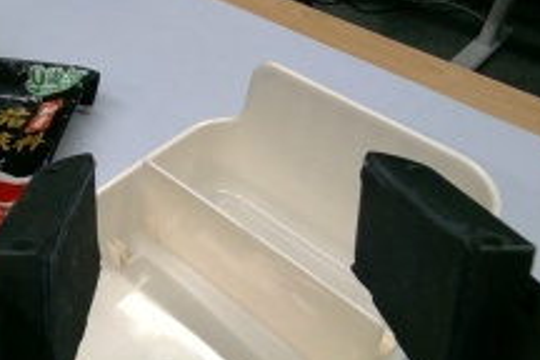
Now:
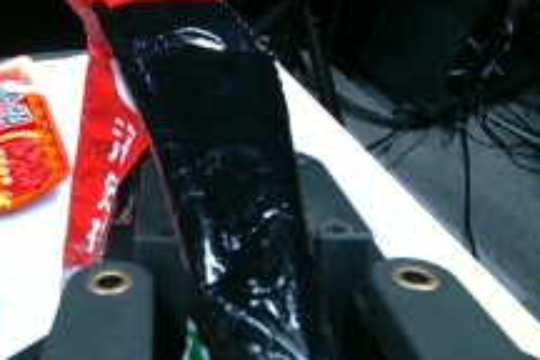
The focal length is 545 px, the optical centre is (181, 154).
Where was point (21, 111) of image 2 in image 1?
out of view
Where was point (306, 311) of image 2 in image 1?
on the gripper
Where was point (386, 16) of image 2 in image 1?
out of view
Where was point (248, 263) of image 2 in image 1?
moved
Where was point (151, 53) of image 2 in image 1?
moved
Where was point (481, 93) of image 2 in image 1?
out of view
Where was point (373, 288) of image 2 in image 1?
on the gripper
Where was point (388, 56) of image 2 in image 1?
out of view
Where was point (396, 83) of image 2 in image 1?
out of view
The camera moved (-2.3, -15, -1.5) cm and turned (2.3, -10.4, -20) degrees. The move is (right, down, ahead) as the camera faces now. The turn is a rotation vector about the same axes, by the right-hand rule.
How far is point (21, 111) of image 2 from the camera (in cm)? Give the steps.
Same point in image 1: out of view, so can't triangulate
Depth by eye ≈ 52.1 cm
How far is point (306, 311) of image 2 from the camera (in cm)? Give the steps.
Same point in image 1: it moves with the camera, so can't triangulate
Depth by eye ≈ 7.1 cm
